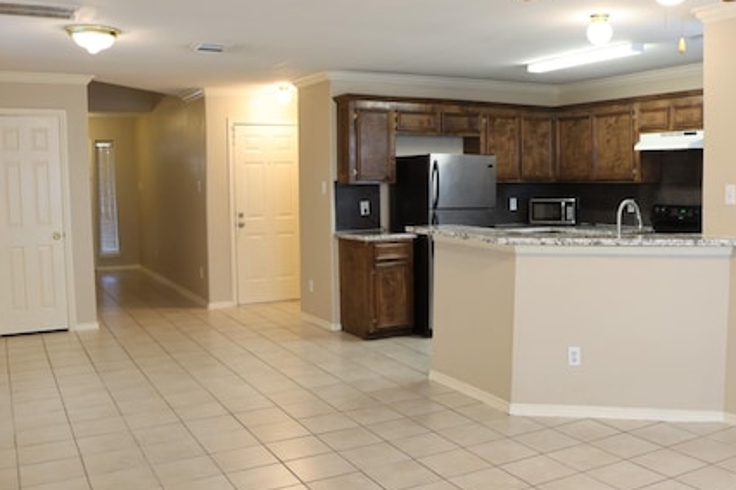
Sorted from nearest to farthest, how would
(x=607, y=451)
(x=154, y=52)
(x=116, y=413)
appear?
(x=607, y=451) < (x=116, y=413) < (x=154, y=52)

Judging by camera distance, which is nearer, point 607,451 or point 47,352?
point 607,451

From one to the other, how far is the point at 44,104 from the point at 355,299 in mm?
3323

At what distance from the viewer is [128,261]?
11.8 meters

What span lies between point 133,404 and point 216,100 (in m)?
4.19

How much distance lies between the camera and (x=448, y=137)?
7.26 meters

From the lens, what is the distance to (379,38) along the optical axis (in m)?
5.07

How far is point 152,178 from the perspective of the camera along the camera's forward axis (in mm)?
10535

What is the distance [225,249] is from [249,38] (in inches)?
143

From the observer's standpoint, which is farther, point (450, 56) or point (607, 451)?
point (450, 56)

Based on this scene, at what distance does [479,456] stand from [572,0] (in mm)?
2477

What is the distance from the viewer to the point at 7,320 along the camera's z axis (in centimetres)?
701

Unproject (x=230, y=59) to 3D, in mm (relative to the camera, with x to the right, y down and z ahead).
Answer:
(-1078, -1468, 5943)

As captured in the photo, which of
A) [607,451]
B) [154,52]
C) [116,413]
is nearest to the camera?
[607,451]

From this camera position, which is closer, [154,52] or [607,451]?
[607,451]

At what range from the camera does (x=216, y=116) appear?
26.6 ft

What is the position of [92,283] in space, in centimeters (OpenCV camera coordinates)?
(-258, 36, 723)

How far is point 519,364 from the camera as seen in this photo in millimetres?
4282

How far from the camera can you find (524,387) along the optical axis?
4290 millimetres

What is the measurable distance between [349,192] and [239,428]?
122 inches

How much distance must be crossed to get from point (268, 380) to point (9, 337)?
10.1 ft

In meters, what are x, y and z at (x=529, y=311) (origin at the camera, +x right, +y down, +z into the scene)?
(0.93, 0.38, 4.24)

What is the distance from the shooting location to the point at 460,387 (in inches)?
189
